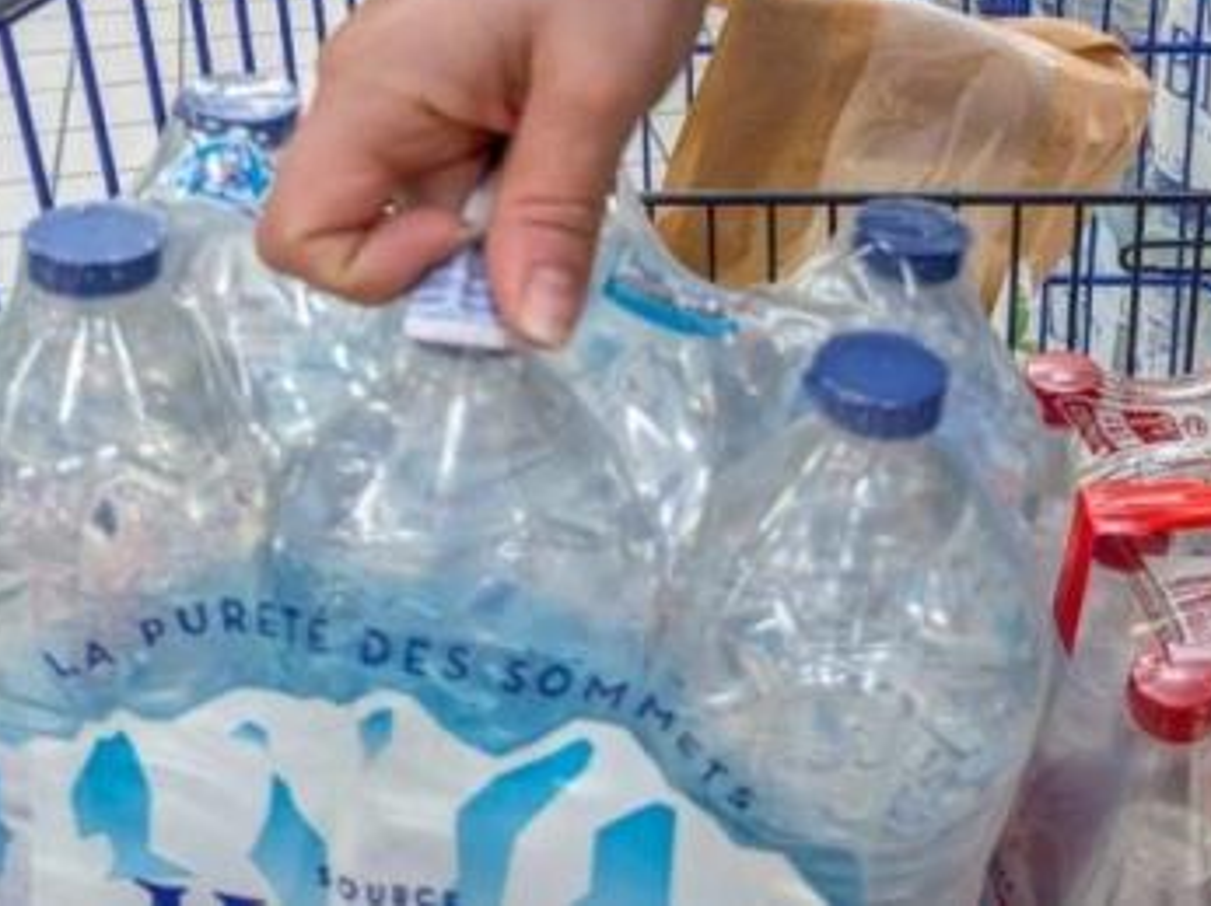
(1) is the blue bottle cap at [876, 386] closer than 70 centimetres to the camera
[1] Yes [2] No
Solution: 1
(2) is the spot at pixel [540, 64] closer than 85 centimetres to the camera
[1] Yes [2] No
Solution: 1
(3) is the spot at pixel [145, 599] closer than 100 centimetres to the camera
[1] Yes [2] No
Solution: 1
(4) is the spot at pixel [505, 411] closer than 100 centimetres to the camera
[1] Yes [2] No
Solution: 1
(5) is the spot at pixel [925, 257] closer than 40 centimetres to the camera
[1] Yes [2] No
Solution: 2
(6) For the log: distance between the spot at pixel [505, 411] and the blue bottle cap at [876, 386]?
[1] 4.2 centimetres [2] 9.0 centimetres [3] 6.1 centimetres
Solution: 2
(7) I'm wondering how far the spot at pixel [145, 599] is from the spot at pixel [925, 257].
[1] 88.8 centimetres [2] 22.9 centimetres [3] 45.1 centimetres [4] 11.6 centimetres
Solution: 2
